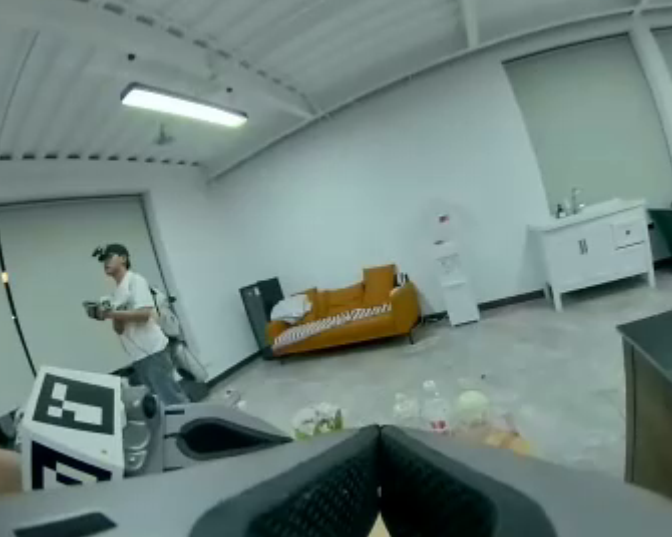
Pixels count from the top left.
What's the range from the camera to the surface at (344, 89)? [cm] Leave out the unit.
317.1
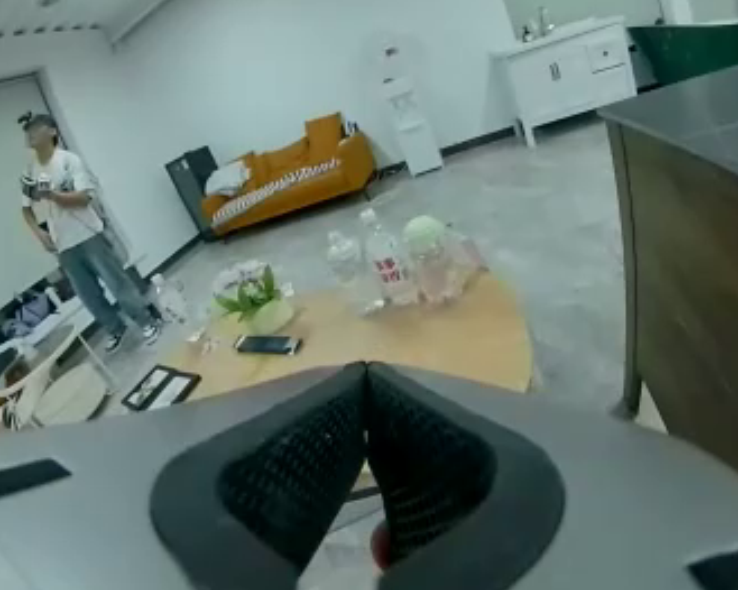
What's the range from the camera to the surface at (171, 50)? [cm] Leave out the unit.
278.9
